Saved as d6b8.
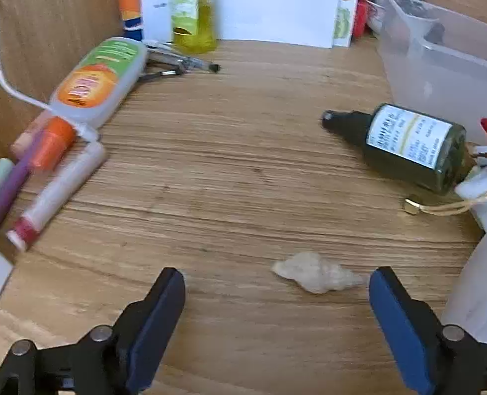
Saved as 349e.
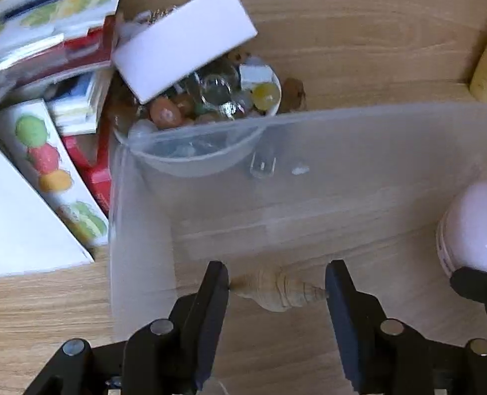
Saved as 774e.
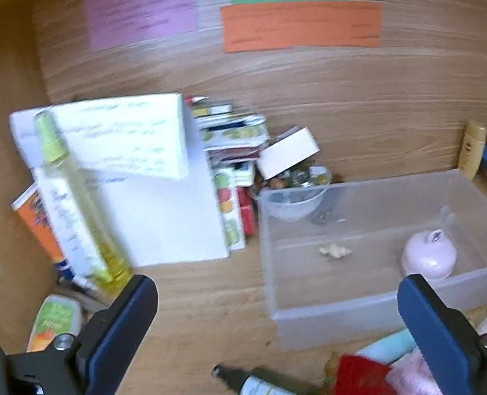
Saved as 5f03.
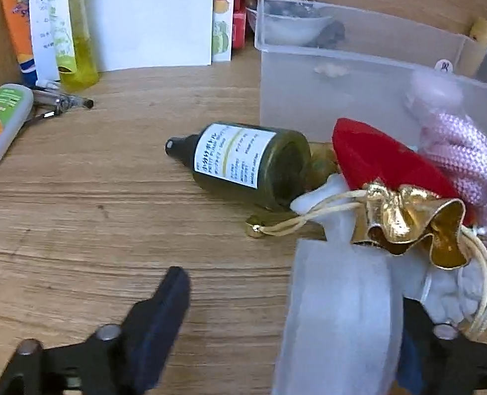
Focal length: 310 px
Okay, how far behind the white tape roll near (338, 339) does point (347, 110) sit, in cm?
11.8 centimeters
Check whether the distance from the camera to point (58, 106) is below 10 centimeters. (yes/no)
no
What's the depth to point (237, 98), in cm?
25.9 centimeters
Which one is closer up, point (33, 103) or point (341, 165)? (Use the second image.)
point (33, 103)
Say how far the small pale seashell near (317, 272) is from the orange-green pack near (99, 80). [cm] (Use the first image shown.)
20.7 centimeters
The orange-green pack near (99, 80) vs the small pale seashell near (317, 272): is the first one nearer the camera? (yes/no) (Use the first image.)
no
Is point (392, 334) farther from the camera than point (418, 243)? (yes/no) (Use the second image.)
no
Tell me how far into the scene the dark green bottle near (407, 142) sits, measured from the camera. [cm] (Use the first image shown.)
14.0 centimeters
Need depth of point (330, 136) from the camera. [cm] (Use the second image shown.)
15.2 centimeters
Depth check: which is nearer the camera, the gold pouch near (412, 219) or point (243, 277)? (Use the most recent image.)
the gold pouch near (412, 219)
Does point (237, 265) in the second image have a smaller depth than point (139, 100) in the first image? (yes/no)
yes
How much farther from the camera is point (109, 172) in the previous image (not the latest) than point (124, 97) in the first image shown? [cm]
7.2 centimeters
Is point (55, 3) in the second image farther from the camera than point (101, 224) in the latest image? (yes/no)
no
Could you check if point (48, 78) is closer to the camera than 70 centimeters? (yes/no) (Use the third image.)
yes
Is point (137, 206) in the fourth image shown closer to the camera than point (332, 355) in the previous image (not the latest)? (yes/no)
yes
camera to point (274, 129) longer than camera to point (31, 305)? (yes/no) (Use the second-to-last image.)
yes
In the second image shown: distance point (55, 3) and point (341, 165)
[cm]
17.8 centimeters
